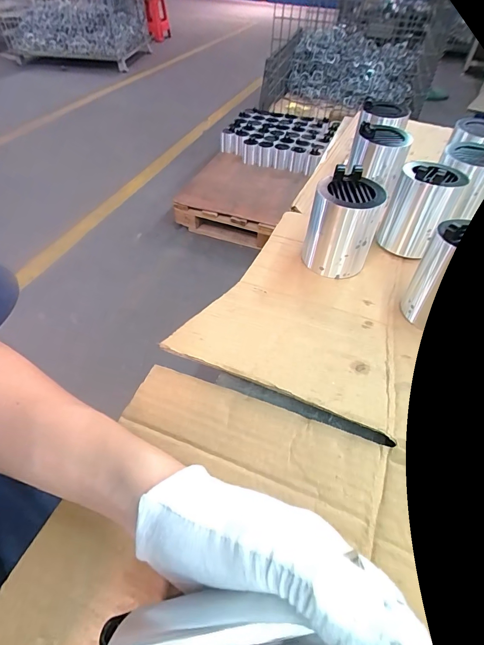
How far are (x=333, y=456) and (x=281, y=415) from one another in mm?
49

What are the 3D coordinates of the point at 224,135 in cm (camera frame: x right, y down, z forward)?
(-11.3, -119.7, 220.5)

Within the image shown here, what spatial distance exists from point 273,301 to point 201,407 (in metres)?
0.198

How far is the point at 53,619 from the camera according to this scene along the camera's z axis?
19.9 centimetres

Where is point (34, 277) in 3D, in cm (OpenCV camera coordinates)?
(-93.2, -20.1, 154.7)

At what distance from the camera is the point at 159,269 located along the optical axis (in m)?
1.711

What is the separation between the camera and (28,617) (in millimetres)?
200

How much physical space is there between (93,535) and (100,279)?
157.8 cm

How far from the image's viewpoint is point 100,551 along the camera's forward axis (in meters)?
0.220

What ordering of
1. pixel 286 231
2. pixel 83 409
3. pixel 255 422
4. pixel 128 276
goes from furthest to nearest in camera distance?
pixel 128 276 → pixel 286 231 → pixel 255 422 → pixel 83 409

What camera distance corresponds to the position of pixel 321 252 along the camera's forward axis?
1.559ft

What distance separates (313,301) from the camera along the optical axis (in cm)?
44.5

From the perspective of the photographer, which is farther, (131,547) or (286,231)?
(286,231)

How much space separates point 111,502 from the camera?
0.189 m

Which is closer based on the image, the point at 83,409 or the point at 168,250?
the point at 83,409

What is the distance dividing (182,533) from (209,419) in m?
0.122

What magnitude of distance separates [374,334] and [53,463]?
0.335 metres

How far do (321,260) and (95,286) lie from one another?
138.1 cm

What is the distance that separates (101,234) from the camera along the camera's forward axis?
1942 mm

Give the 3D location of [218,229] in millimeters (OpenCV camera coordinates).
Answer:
(-122, -488, 1796)

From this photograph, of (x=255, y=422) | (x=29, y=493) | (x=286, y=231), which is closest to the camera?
(x=255, y=422)

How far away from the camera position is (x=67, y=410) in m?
0.215

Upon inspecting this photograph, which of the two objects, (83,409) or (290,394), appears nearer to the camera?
(83,409)
